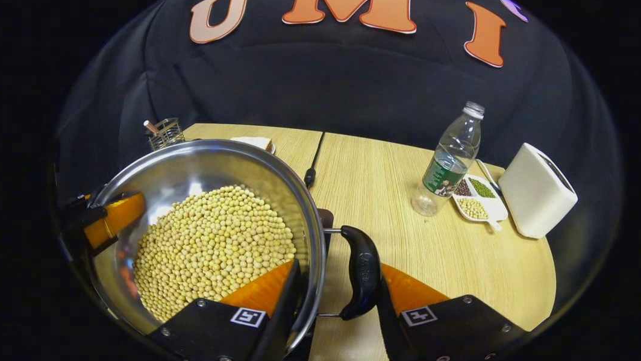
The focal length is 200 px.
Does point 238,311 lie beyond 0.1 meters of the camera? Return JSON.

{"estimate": false}

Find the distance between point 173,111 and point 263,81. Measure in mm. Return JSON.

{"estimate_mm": 379}

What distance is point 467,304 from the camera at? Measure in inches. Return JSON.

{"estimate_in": 2.1}

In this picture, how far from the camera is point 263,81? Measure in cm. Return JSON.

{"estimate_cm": 51.8}

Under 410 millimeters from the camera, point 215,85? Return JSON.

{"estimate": false}

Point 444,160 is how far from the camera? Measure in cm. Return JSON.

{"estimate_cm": 24.0}

